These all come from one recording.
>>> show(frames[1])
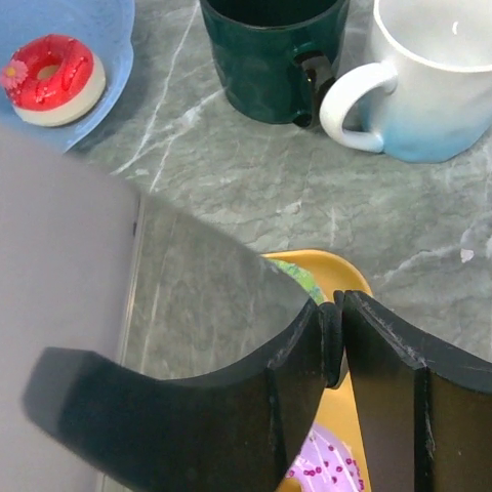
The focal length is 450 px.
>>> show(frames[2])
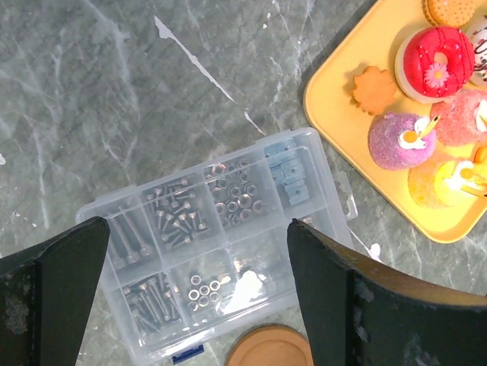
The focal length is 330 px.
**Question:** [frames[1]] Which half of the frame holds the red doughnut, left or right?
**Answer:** Left.

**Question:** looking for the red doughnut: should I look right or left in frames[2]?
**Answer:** Right.

